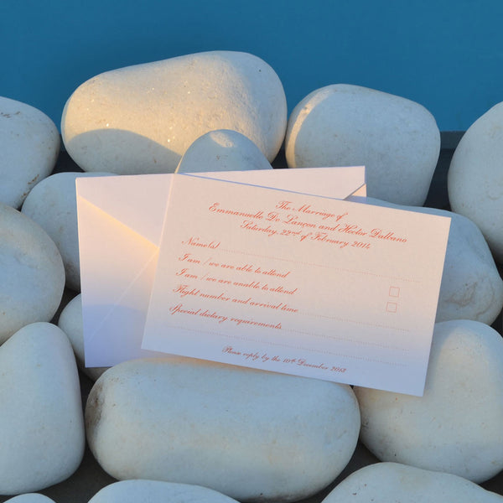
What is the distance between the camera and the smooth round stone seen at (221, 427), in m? Roughly 0.588 meters from the viewpoint.
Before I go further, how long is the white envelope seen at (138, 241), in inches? Maybe 6.6 inches.
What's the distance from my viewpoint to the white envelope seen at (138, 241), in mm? 630 millimeters, roughly.
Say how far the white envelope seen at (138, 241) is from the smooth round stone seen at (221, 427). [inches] Around 4.5 inches, point to point.
